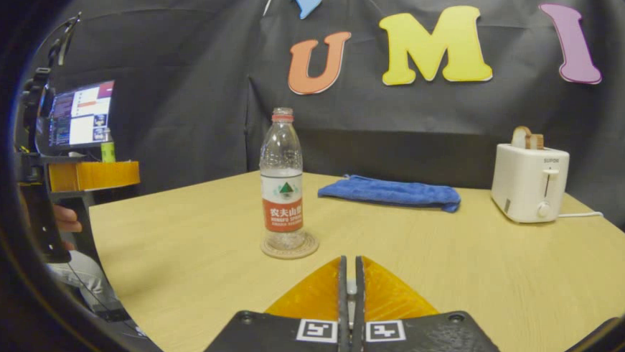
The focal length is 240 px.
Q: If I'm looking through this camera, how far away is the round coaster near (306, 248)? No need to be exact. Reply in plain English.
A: From the viewpoint of this photo, the round coaster near (306, 248) is 33 centimetres away.
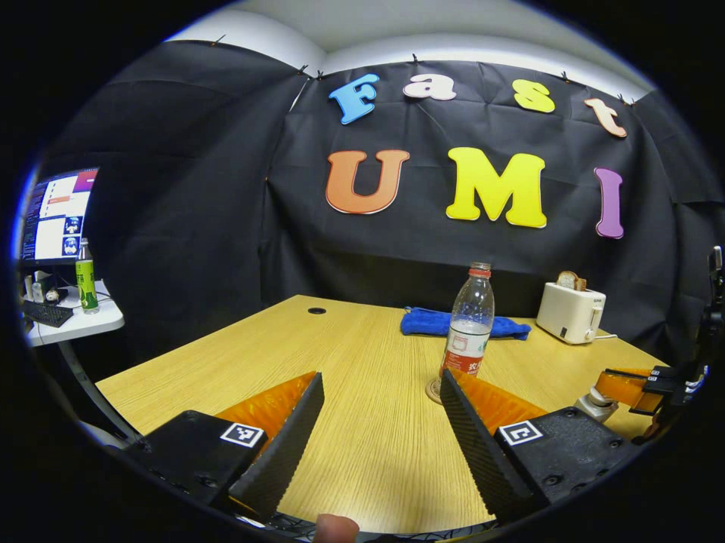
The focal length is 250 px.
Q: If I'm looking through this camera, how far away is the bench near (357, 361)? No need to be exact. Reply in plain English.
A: From the viewpoint of this photo, the bench near (357, 361) is 37 centimetres away.
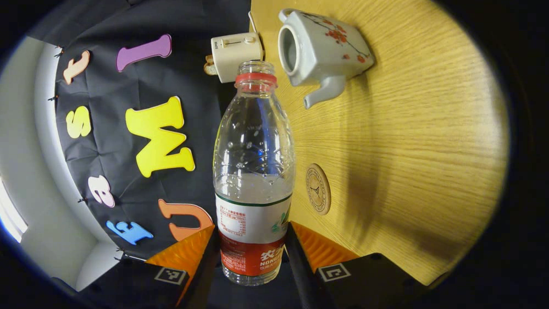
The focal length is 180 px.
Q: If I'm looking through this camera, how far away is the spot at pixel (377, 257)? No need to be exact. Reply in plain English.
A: From the viewpoint of this photo, the spot at pixel (377, 257) is 7 centimetres away.
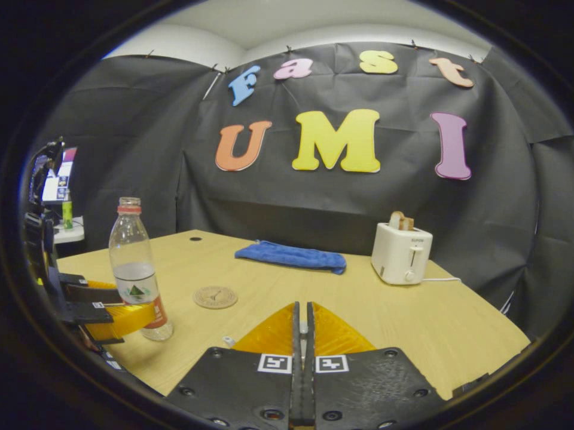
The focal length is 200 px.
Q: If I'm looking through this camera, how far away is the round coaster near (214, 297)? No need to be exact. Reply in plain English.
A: From the viewpoint of this photo, the round coaster near (214, 297) is 33 centimetres away.
